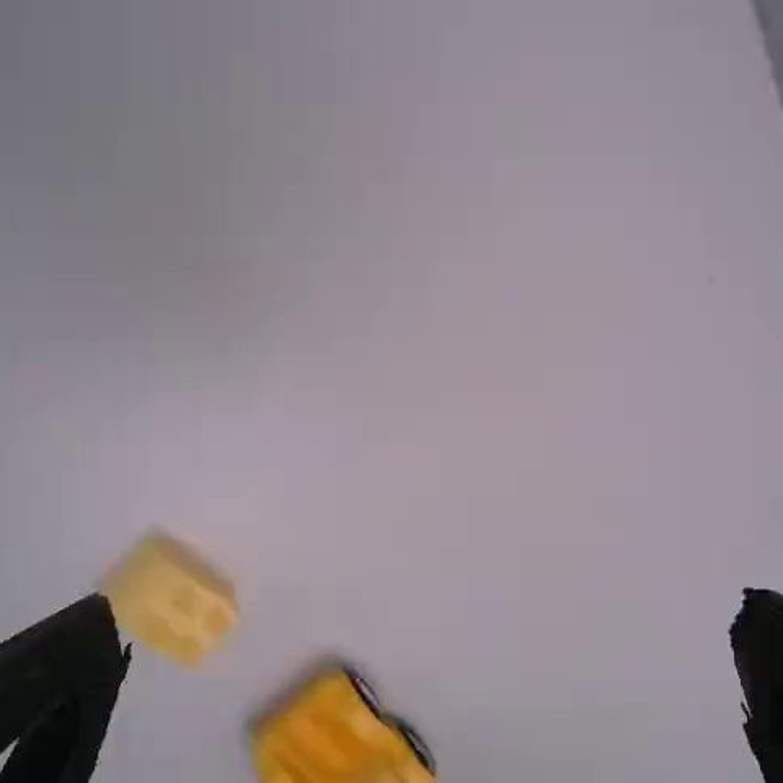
<question>the depth at the yellow brick?</question>
<answer>Approximately 25.4cm</answer>
<question>Looking at the picture, what's the actual width of the yellow brick?</question>
<answer>Approximately 5.4cm</answer>
